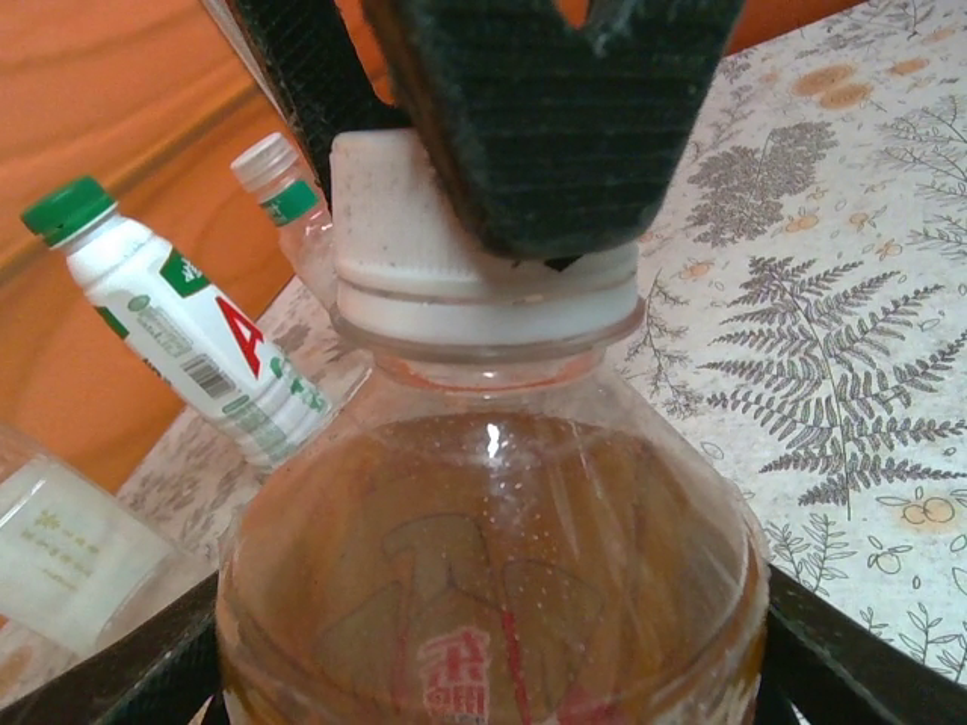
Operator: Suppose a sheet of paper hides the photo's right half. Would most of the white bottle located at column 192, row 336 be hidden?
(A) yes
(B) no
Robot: (B) no
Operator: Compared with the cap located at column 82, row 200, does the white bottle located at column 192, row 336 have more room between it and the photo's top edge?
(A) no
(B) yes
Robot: (B) yes
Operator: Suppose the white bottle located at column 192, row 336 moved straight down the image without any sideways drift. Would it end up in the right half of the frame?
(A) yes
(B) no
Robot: (B) no
